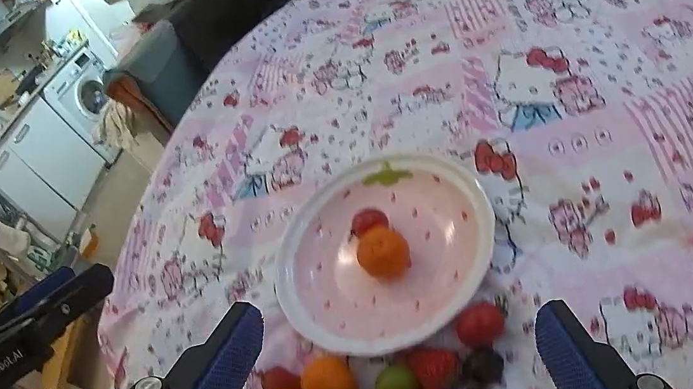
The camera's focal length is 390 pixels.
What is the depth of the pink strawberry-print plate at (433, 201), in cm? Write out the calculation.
Physical span: about 19.6 cm
Opposite edges: (289, 321), (481, 188)
Span in the image = sqrt((481 - 289)^2 + (321 - 188)^2) = 234 px
Depth = focal length * physical span / span in the image = 390 * 19.6 / 234 = 32.7 cm
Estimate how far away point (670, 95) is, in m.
0.294
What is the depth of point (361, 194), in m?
0.390
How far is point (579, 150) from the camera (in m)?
0.312
